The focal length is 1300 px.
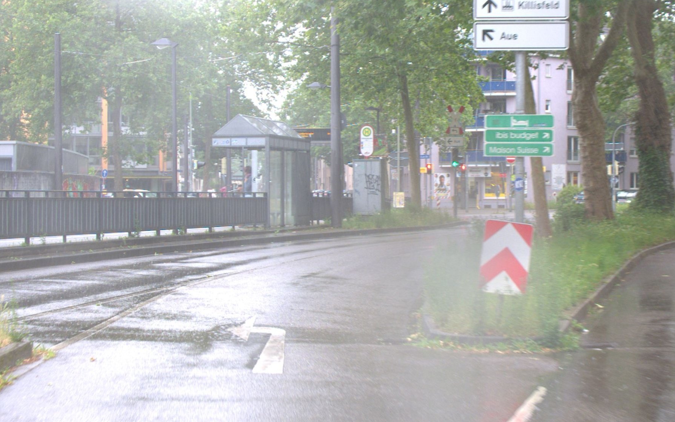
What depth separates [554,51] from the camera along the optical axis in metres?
18.7

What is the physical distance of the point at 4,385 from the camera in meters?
9.65

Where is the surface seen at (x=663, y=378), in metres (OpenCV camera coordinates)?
(3.30, 1.68, 13.15)

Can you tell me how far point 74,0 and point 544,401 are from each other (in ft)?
183

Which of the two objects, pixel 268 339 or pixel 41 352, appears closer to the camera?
pixel 41 352

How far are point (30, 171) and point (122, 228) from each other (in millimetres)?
15108

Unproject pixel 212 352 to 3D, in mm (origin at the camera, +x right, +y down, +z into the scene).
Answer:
(-1226, 1380, 12779)

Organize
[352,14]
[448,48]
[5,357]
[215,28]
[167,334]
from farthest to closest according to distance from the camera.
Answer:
[215,28]
[352,14]
[448,48]
[167,334]
[5,357]

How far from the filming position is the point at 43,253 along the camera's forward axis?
23.4 m

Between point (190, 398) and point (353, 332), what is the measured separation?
14.0 ft

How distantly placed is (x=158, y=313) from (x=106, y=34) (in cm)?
5121

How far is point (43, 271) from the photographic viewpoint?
21832 mm

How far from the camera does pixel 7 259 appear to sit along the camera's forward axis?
2203 centimetres

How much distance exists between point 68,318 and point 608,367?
6.18 m

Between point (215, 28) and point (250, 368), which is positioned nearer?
point (250, 368)

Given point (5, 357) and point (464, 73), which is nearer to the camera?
point (5, 357)

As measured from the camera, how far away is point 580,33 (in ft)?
61.3

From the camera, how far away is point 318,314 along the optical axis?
13576 mm

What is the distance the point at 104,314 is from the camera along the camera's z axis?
50.9ft

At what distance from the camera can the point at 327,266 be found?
44.7 ft

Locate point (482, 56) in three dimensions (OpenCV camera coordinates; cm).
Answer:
(210, -224, 1890)

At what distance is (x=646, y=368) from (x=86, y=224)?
14.6 metres

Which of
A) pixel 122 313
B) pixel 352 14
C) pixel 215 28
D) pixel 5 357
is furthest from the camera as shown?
pixel 215 28
